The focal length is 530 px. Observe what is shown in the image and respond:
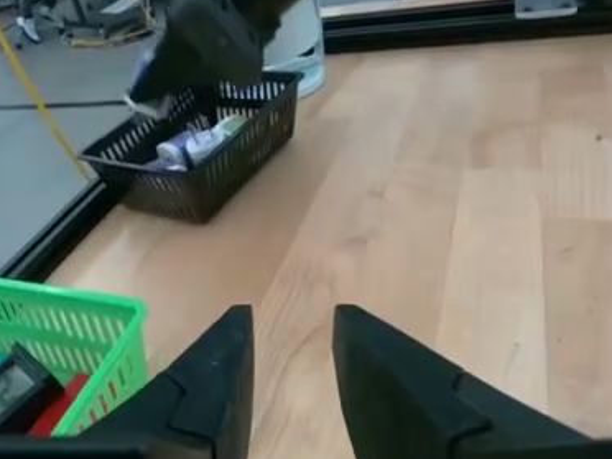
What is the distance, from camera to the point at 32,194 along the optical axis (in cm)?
214.6

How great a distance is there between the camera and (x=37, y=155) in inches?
96.56

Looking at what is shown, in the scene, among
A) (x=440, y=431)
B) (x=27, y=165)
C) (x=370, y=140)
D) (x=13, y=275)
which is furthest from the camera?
(x=27, y=165)

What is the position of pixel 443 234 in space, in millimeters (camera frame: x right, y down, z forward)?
(79, 3, 325)

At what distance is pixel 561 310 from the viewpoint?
26.8 cm

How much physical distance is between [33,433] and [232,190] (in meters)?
0.212

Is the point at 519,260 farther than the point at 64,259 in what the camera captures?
No

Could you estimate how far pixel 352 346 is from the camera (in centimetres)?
9.2

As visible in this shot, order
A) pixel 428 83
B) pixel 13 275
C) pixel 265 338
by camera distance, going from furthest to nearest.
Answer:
pixel 428 83, pixel 13 275, pixel 265 338

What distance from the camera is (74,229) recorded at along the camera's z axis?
1.218ft

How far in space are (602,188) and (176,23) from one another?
0.860 feet

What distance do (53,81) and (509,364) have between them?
366.2 cm

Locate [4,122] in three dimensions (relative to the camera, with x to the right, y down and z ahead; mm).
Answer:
(-1734, -618, 2872)

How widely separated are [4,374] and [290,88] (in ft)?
0.925

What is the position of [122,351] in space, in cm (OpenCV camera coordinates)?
(-7.6, 5.0, 21.2)

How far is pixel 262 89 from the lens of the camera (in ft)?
1.440

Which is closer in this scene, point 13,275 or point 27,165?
point 13,275

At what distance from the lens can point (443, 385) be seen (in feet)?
0.238

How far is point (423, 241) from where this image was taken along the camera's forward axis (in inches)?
12.67

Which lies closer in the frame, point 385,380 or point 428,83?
point 385,380

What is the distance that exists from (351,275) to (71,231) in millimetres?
205

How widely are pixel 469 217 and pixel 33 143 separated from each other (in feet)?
8.920

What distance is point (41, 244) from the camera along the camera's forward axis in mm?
348
